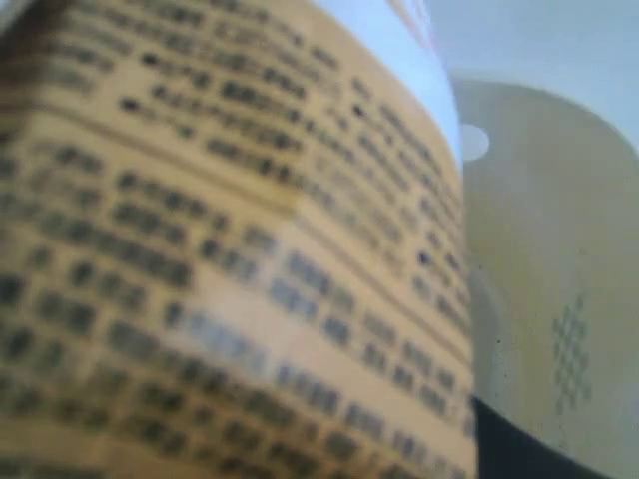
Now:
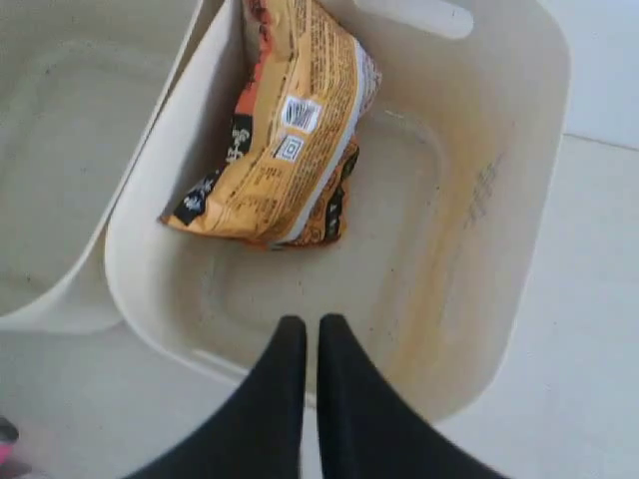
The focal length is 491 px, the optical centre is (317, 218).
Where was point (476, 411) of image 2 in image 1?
out of view
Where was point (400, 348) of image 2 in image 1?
out of view
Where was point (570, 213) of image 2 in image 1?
out of view
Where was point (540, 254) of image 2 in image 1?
out of view
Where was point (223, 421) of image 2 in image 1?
on the gripper
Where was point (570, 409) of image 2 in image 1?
out of view
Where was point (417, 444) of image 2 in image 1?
on the gripper
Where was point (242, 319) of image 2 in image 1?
out of view
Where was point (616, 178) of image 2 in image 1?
out of view
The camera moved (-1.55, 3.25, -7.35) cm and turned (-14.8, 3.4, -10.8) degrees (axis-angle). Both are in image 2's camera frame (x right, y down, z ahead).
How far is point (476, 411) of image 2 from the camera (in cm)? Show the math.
Same point in image 1: out of view, so can't triangulate
Depth ~ 33.5 cm
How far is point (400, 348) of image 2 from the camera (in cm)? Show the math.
Same point in image 1: out of view, so can't triangulate
Depth ~ 33.8 cm
